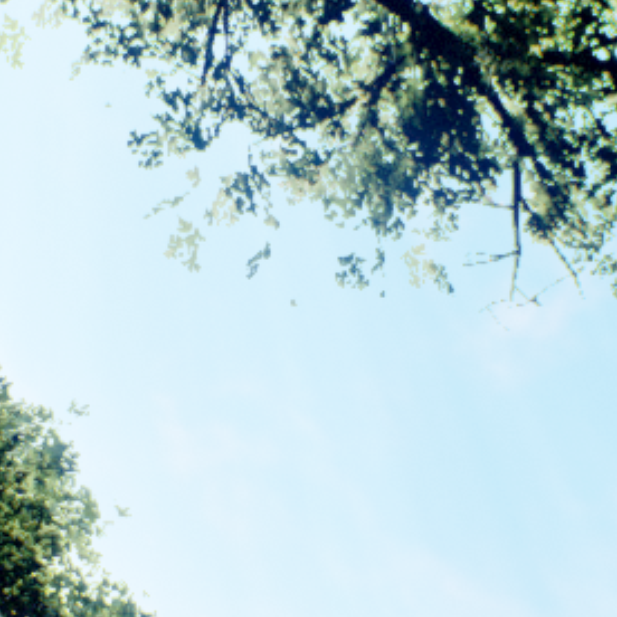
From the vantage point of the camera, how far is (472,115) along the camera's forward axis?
12439 millimetres

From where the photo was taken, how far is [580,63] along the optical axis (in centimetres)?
1248

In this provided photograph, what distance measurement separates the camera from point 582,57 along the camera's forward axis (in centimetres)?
1233

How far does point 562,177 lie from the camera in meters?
12.7

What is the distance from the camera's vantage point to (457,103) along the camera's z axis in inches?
485

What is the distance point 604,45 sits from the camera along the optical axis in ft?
39.6
